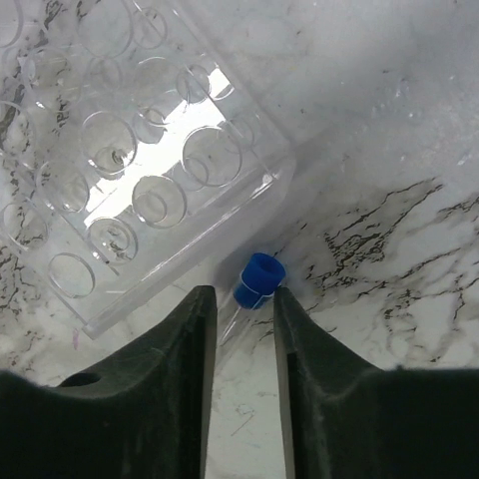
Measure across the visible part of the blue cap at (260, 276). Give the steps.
Actual span ≈ 2.0 cm
Edge pixels: (241, 306), (274, 257)
Apparent span = √((274 − 241)² + (306 − 257)²) = 59 px
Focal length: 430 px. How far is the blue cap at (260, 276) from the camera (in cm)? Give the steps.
Distance from the camera = focal length × actual span / apparent span = 430 × 2.0 / 59 = 14.6 cm
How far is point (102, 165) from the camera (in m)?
0.14
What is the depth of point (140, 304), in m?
0.17
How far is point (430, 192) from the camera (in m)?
0.13
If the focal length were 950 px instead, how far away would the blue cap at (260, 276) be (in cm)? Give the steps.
Distance from the camera = focal length × actual span / apparent span = 950 × 2.0 / 59 = 32.2 cm
